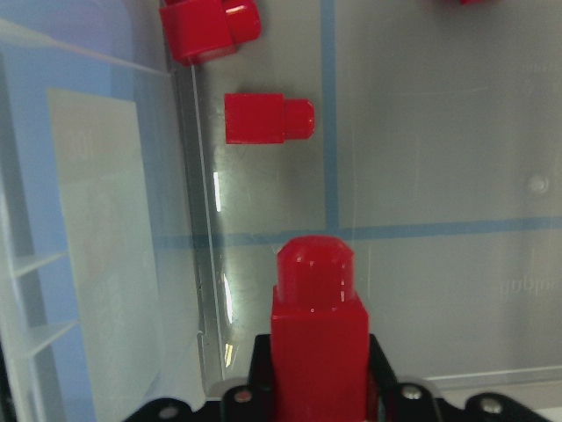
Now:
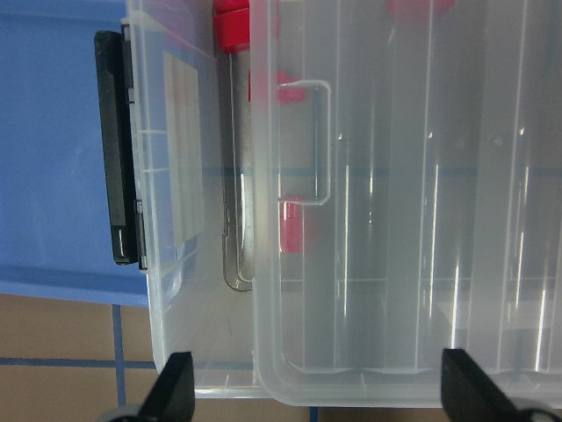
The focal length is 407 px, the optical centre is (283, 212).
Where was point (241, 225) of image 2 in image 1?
[225, 311]
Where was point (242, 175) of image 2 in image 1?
[222, 245]
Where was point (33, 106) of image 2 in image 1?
out of view
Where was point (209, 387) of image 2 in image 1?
out of view
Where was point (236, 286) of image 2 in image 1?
hidden
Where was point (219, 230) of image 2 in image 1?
[192, 329]
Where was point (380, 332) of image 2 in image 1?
out of view
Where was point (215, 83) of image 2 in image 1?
[172, 112]
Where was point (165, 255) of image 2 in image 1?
out of view
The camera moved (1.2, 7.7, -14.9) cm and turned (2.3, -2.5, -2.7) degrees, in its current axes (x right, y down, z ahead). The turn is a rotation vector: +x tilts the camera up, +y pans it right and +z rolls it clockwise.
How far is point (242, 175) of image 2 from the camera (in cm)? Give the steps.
In image 1: (222, 245)
Lens distortion: small
Without the rotation = (222, 245) rotated by (-2.3, 2.5, 2.7) degrees = (238, 259)
Parallax in y = 259 - 175 = 84 px
Pixels from centre = 259 - 212 = 47 px
Depth = (focal length × move down - pixels from centre × move ahead) / parallax = (407 × 7.7 - 47 × (-14.9)) / 84 = (3133.9 - (-700.3)) / 84 = 3834.2 / 84 = 45.6 cm
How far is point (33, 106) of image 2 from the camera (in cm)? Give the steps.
In image 1: out of view, so can't triangulate
Depth by eye ≈ 45.6 cm
